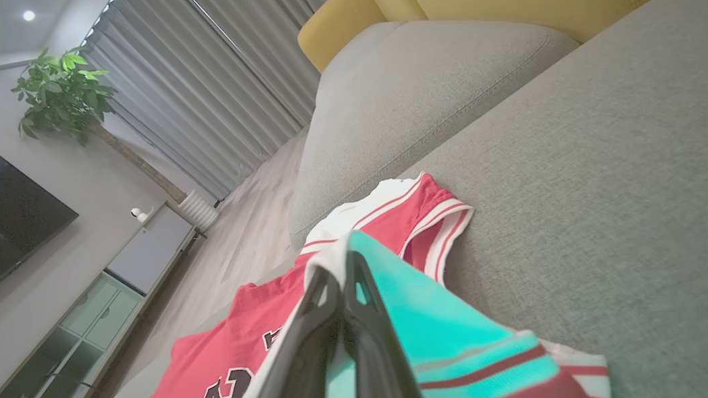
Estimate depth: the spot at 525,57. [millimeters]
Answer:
I'd estimate 491mm.
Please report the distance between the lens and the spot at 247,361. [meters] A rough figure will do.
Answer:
I'd say 0.27m.
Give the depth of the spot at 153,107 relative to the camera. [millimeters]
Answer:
The spot at 153,107 sits about 3596mm away.
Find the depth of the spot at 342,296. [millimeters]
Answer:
Close to 85mm.
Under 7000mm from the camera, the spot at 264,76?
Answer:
yes
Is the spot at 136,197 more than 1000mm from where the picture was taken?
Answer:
yes
